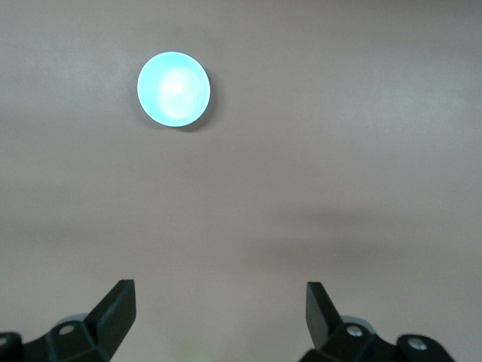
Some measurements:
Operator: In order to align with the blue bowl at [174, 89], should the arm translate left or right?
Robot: Left.
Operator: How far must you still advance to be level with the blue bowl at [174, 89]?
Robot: 37.9 centimeters.
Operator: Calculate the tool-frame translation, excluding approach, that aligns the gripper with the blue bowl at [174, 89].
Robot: 10.8 centimeters to the left, then 18.2 centimeters up.
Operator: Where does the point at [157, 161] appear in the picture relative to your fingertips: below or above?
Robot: Above.
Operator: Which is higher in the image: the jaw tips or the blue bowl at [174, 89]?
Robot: The blue bowl at [174, 89].
